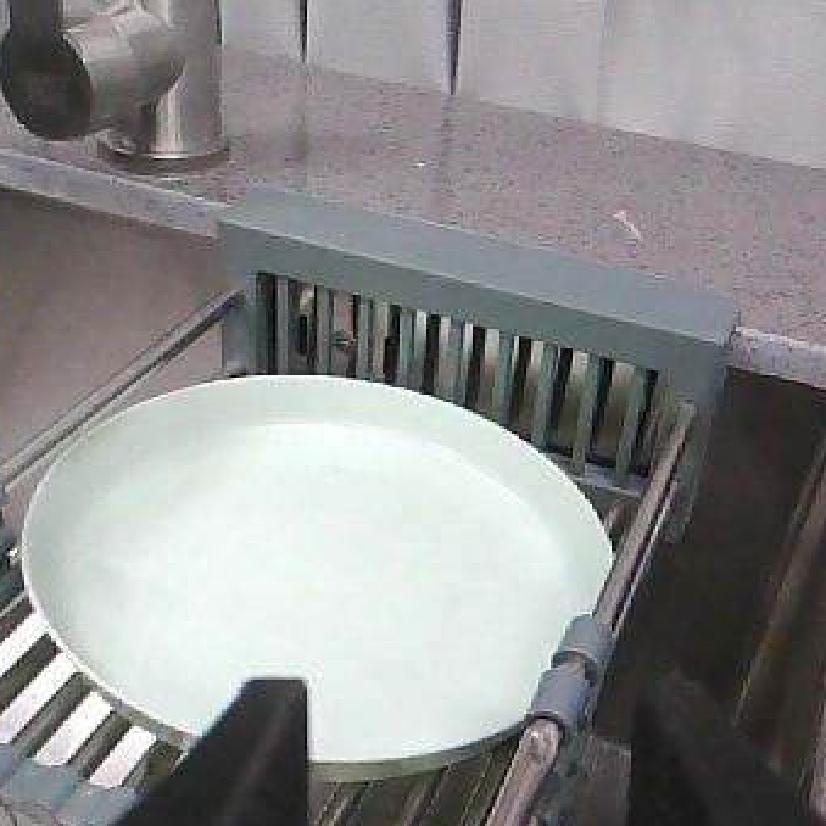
Question: How far does the hand have to reach forward to get level with the rack at <456, 332> in cm? Roughly is fine.
Answer: 33 centimeters

